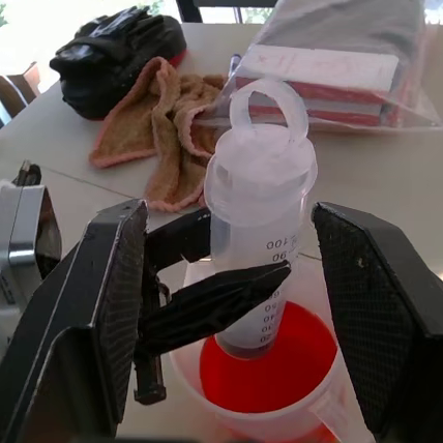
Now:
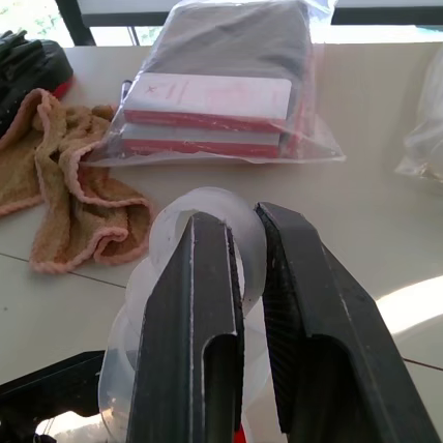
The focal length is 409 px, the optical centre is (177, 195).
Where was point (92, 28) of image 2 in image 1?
[201, 8]
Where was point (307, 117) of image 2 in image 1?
[411, 91]
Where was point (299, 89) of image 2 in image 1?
[406, 65]
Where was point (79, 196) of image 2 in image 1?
[190, 148]
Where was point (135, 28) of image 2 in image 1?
[240, 9]
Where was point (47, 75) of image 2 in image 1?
[165, 46]
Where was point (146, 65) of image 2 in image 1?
[258, 38]
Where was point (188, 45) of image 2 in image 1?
[300, 21]
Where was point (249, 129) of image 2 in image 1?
[352, 99]
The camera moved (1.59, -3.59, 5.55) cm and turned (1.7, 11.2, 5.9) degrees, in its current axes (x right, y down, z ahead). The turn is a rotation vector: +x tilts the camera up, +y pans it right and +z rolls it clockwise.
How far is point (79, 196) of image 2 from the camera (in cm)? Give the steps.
In image 1: (190, 148)
Lens distortion: small
Without the rotation = (190, 148) rotated by (-1.7, -11.2, -5.9) degrees = (105, 163)
Parallax in y = 163 − 196 = -33 px
Pixels from centre = 163 − 195 = -32 px
Depth = (focal length × move down − pixels from centre × move ahead) ÷ parallax = (409 × (-3.59) − (-32) × 5.55) ÷ (-33) = (-1468.31 − (-177.6)) ÷ (-33) = -1290.71 ÷ (-33) = 39.1 cm
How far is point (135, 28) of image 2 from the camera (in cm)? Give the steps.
In image 1: (240, 9)
Lens distortion: small
Without the rotation = (240, 9) rotated by (-1.7, -11.2, -5.9) degrees = (141, 23)
Parallax in x = 141 − 135 = 6 px, too small to triangulate
Estimated depth ≈ 94.5 cm
